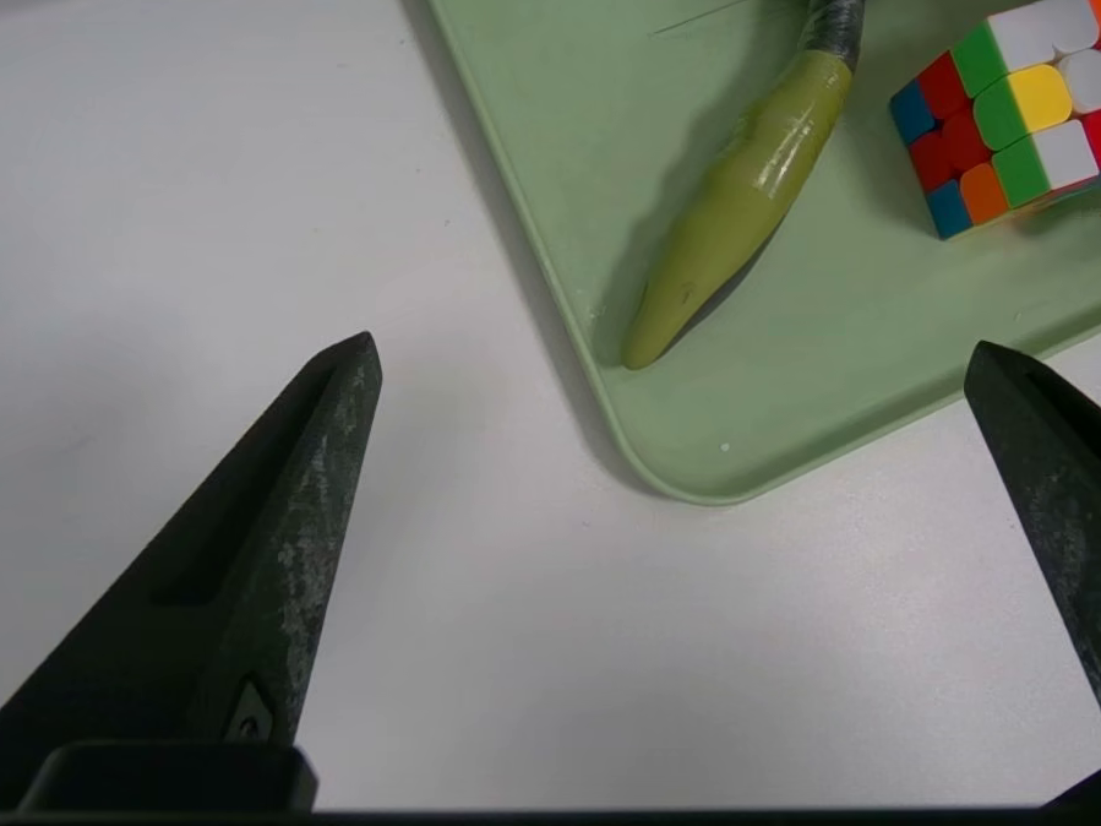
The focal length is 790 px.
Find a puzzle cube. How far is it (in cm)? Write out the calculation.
Pixel: (1044, 104)
Opposite edges: (1000, 14), (1070, 192)
Span in pixels = √((1070 − 1000)² + (192 − 14)²) = 191 px
True span ≈ 5.6 cm
Depth = focal length × true span ÷ span in pixels = 790 × 5.6 ÷ 191 = 23.2 cm
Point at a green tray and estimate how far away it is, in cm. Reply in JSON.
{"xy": [826, 358], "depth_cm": 26.8}
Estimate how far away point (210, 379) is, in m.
0.235
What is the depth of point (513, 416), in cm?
25.0
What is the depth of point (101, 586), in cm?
22.5
